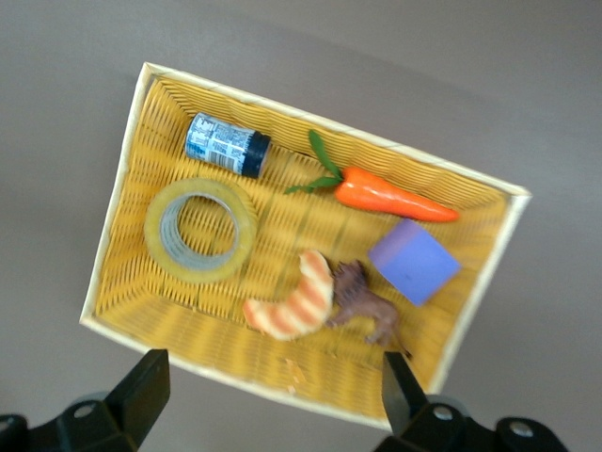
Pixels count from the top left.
Quick one: the tape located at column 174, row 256 relative to the gripper fingertips, in inches, axes x right, y down, z forward?
Answer:
(-5.0, -1.1, 8.8)
